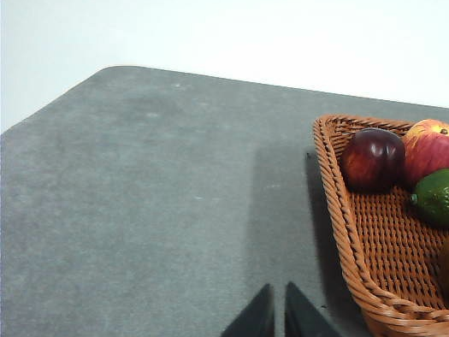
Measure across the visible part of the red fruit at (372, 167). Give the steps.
Physical size ~ 6.2 cm
Edges: (372, 128), (372, 192)
Size in the image = 192 - 128 = 64 px
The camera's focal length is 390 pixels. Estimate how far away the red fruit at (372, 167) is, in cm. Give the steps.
Depth = focal length * physical size / size in the image = 390 * 6.2 / 64 = 37.8 cm
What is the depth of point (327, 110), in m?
0.631
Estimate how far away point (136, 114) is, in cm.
51.2
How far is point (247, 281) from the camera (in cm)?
28.4
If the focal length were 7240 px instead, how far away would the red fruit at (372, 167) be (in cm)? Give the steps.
Depth = focal length * physical size / size in the image = 7240 * 6.2 / 64 = 701.4 cm
